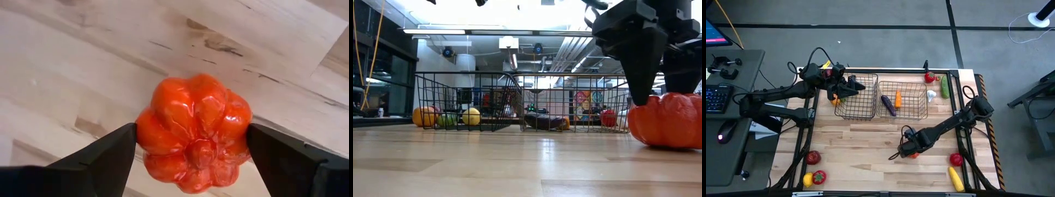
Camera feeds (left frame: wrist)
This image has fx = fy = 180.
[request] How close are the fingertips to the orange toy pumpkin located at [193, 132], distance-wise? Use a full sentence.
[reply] The gap from the gripper tips to the orange toy pumpkin located at [193, 132] is around 1.1 centimetres.
